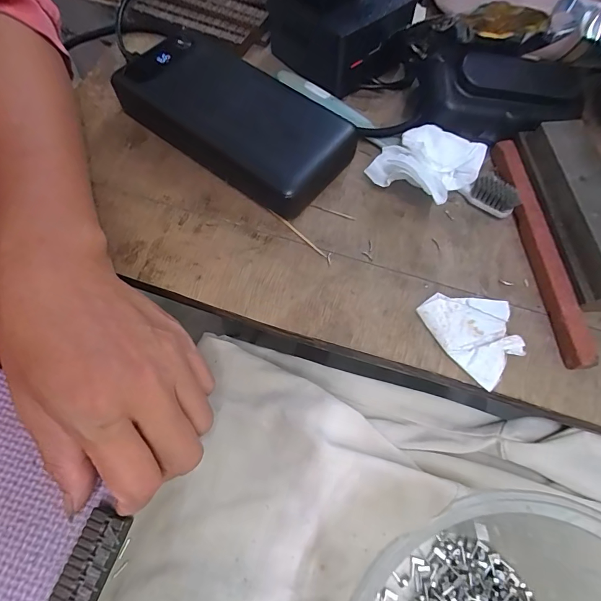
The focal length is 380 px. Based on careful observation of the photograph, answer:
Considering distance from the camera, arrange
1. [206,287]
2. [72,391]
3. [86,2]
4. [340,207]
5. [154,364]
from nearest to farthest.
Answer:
[72,391]
[154,364]
[206,287]
[340,207]
[86,2]

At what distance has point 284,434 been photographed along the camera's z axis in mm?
198

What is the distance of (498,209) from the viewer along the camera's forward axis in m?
0.228

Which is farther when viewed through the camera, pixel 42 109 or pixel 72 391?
pixel 42 109

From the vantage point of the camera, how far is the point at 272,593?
0.582 feet

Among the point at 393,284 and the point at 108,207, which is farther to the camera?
the point at 108,207

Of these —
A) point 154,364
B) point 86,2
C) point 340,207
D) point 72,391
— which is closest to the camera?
point 72,391

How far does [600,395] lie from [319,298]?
0.493 feet

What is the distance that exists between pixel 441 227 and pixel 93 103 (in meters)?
0.257

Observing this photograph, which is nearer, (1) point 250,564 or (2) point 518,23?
(1) point 250,564

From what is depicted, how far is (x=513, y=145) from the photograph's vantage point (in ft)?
0.801

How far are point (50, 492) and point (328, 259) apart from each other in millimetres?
194

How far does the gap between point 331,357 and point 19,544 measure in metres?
0.186

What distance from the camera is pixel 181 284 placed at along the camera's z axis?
0.708ft

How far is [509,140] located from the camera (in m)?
0.245

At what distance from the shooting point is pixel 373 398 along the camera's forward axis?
0.746 feet

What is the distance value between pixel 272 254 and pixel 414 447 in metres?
0.135

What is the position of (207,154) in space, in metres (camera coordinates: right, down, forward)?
(-0.058, -0.092, 0.239)

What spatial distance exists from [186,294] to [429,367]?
13.7 centimetres

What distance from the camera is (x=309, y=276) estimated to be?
21.9 cm

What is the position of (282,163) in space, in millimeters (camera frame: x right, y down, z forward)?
(-10, -79, 220)

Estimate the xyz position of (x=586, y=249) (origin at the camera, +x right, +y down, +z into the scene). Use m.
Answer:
(0.150, -0.027, 0.200)

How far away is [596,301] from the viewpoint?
196mm
